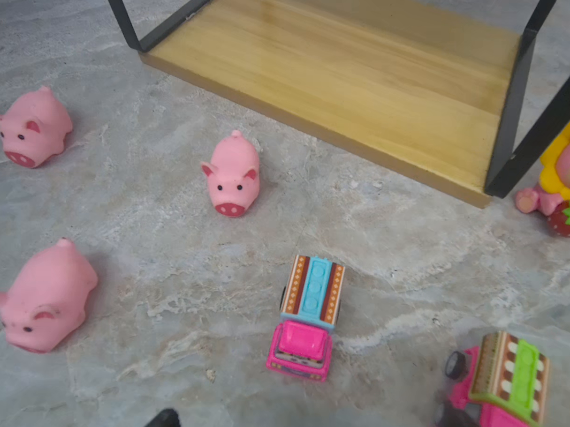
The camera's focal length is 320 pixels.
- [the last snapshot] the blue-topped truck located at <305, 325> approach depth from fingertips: 0.05 m
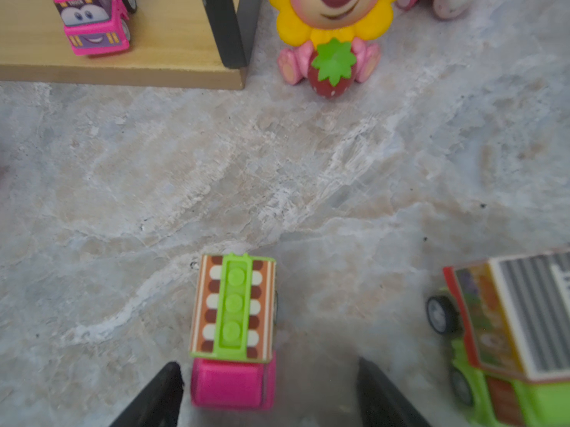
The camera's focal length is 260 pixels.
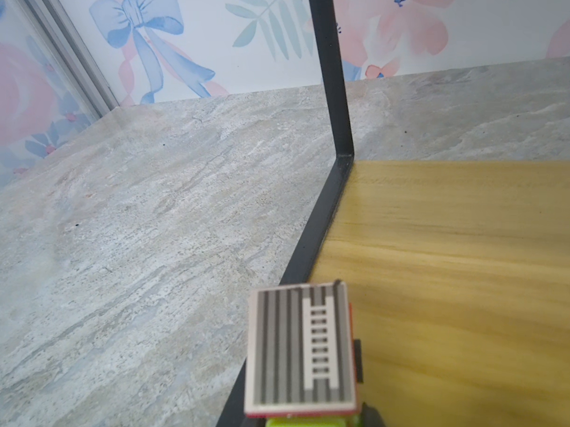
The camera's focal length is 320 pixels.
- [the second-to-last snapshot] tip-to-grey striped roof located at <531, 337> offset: 0.07 m right, 0.03 m up and 0.01 m back
